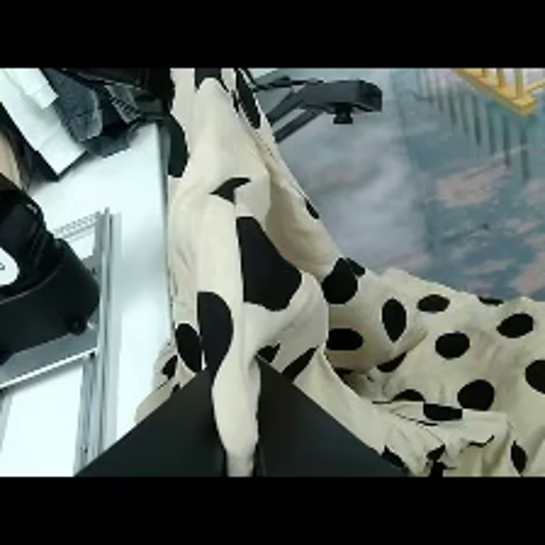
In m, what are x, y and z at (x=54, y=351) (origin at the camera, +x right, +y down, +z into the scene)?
(-0.203, 0.055, 0.625)

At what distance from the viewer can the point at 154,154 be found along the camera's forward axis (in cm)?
95.9

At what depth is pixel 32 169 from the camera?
110.8 centimetres

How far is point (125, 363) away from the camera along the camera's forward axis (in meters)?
0.594

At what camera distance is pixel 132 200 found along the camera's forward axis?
863mm

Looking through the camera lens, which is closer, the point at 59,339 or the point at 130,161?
the point at 59,339

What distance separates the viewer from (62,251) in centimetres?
63.8

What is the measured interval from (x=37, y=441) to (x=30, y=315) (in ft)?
0.457

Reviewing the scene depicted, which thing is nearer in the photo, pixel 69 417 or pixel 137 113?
pixel 69 417

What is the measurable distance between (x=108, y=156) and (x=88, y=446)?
655 millimetres

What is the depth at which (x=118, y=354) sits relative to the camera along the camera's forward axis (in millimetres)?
611

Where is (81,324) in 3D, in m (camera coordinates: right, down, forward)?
(-0.178, 0.026, 0.641)

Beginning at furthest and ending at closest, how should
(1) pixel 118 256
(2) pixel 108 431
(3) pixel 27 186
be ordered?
1. (3) pixel 27 186
2. (1) pixel 118 256
3. (2) pixel 108 431

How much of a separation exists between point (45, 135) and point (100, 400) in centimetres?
63.4

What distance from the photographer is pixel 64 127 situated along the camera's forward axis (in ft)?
3.357

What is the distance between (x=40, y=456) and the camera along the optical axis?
547mm

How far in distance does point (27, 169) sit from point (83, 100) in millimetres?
197

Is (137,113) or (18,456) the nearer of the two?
(18,456)

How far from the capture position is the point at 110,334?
0.639 metres

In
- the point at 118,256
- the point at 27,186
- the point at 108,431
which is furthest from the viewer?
the point at 27,186

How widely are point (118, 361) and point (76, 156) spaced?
592 millimetres

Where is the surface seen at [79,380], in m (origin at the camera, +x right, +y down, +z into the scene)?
(-0.170, 0.085, 0.603)

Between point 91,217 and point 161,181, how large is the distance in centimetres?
12.3
